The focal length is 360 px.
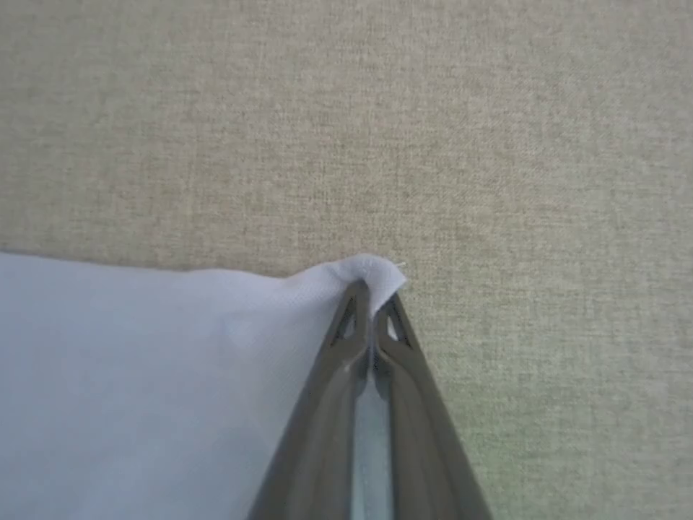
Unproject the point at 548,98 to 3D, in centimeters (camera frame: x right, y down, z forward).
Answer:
(6.7, -5.4, 11.5)

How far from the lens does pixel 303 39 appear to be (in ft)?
0.40

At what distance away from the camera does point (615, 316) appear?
10.5 centimetres

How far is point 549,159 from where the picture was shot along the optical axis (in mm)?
112

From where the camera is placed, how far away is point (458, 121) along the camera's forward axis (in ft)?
0.38

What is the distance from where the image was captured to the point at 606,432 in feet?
0.33

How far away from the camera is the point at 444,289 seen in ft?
0.35

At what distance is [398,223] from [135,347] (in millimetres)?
90

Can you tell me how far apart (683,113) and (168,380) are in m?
0.19

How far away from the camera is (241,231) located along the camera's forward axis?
0.371 feet

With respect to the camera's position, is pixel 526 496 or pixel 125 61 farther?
pixel 125 61

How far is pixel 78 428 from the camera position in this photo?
10.8 centimetres

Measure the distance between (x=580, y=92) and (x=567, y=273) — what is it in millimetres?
62

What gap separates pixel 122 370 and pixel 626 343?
154 mm

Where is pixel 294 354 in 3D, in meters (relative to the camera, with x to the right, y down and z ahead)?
(-0.015, 0.028, 0.105)

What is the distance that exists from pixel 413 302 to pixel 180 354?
0.07 meters

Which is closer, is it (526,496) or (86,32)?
(526,496)

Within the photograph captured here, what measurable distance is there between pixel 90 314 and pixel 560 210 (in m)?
0.15

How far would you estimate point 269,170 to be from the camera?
0.378ft

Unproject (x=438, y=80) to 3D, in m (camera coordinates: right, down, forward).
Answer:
(0.031, -0.060, 0.118)
